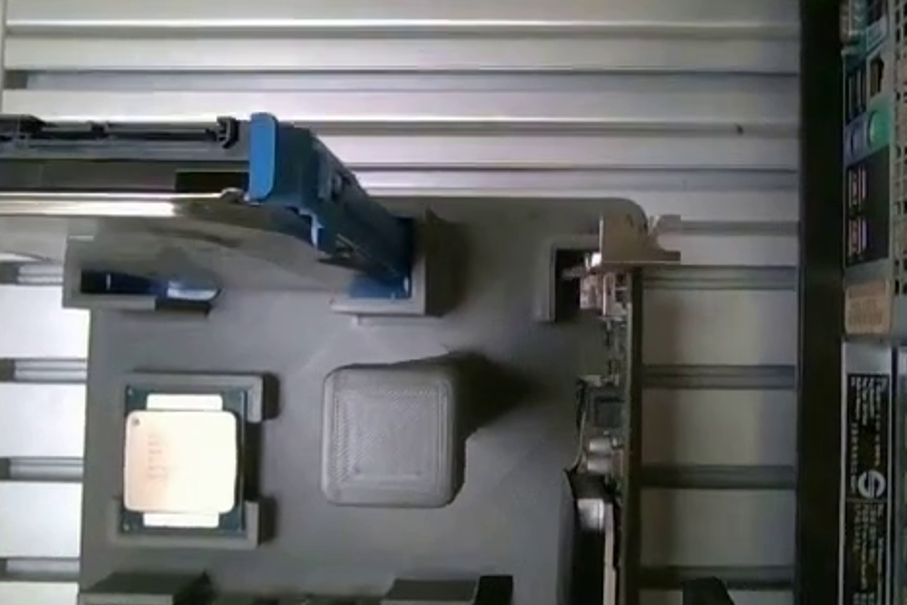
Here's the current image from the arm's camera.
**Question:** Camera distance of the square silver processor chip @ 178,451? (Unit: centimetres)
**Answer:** 28.2 centimetres.

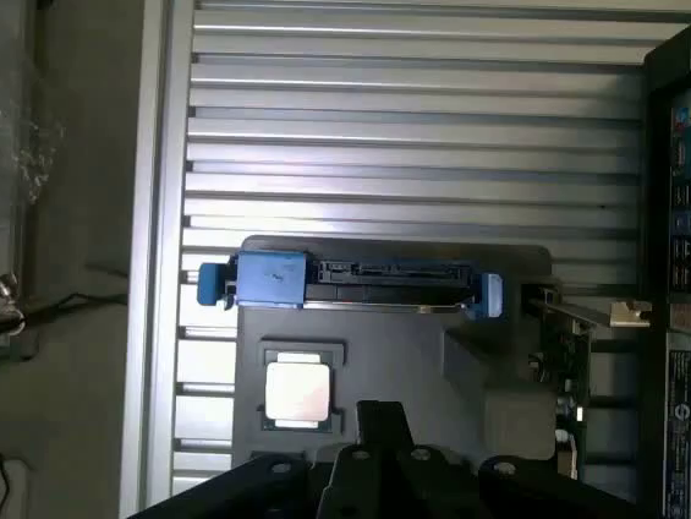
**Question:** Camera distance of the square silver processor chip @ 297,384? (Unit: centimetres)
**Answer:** 32.0 centimetres.

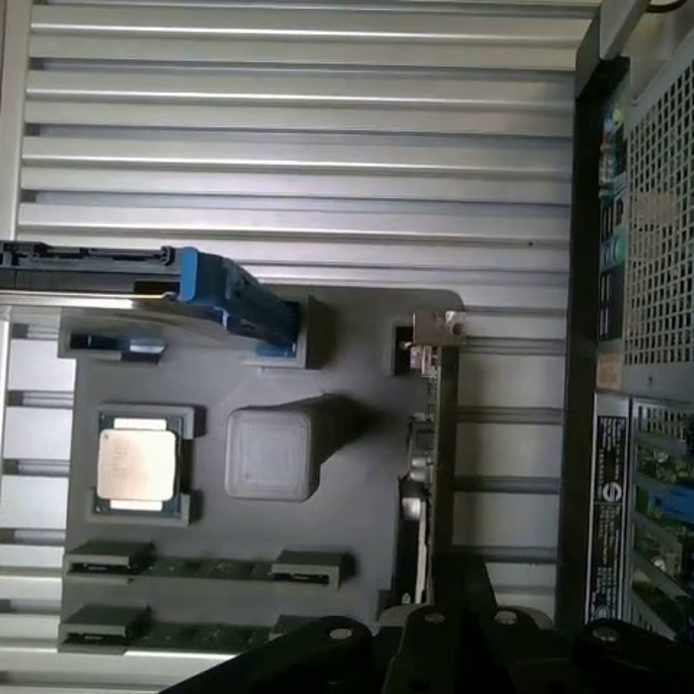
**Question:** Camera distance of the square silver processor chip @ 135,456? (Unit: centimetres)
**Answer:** 30.5 centimetres.

